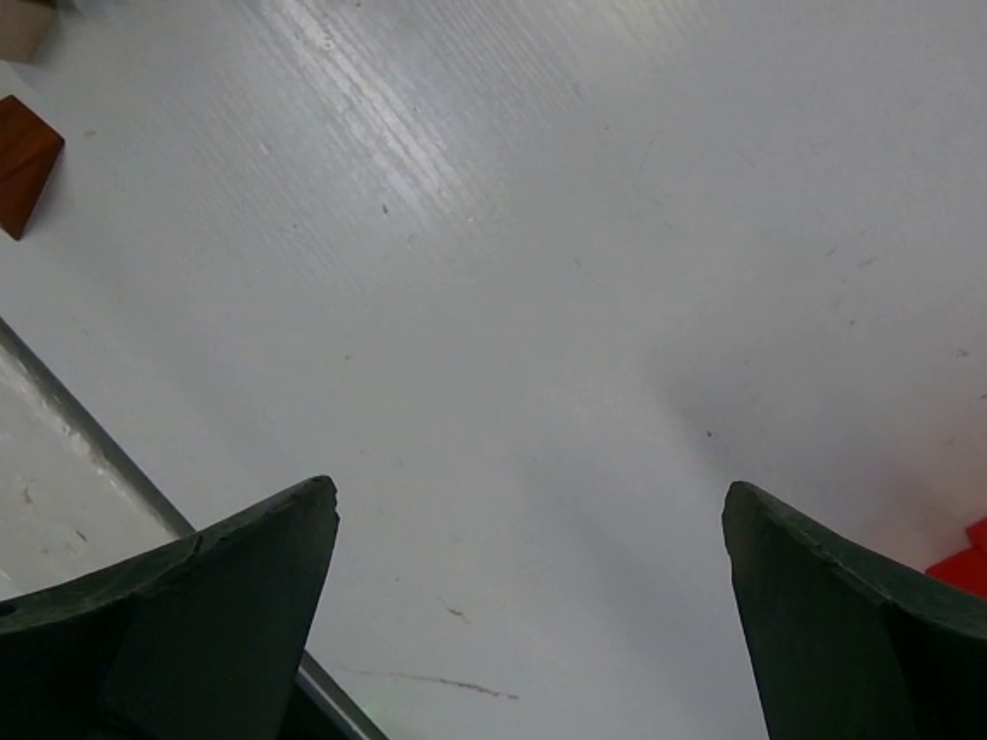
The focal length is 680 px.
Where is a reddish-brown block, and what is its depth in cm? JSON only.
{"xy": [23, 145], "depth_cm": 28.9}
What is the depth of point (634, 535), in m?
0.31
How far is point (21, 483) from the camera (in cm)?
36.0
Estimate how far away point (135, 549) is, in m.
0.36
